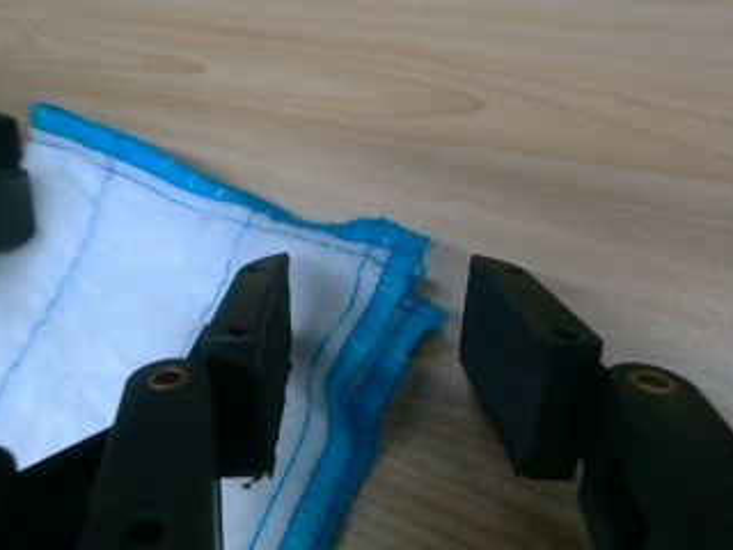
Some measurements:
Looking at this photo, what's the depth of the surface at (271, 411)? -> around 7.7cm
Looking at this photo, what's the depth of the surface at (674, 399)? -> around 6.5cm
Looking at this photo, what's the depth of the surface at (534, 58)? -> around 14.3cm
